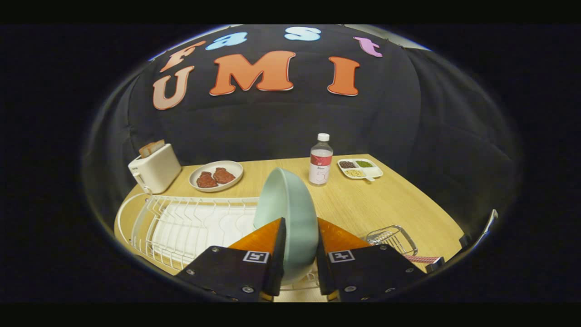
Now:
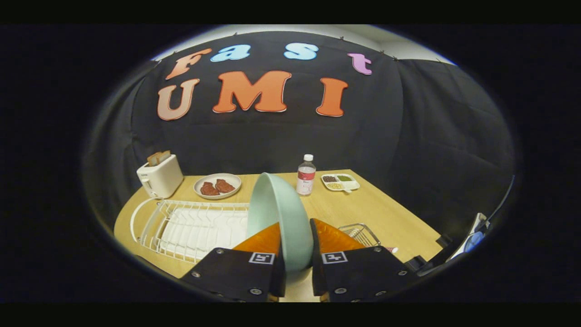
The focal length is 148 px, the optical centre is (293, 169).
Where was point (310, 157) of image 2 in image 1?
[326, 136]
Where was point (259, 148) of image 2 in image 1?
[264, 132]
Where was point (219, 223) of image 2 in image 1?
[213, 221]
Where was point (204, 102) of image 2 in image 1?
[200, 87]
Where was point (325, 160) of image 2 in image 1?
[341, 144]
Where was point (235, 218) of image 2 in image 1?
[232, 216]
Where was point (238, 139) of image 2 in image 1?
[240, 122]
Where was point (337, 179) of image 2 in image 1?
[356, 164]
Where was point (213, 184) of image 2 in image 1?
[211, 174]
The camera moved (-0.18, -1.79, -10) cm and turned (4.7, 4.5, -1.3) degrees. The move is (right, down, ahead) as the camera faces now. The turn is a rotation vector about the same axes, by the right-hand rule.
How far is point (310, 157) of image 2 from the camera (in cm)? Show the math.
Same point in image 1: (326, 136)
Lens distortion: too large to triangulate
Depth by eye ≈ 51.1 cm
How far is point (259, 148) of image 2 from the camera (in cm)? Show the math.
Same point in image 1: (264, 132)
Lens distortion: too large to triangulate
Depth by eye ≈ 71.6 cm
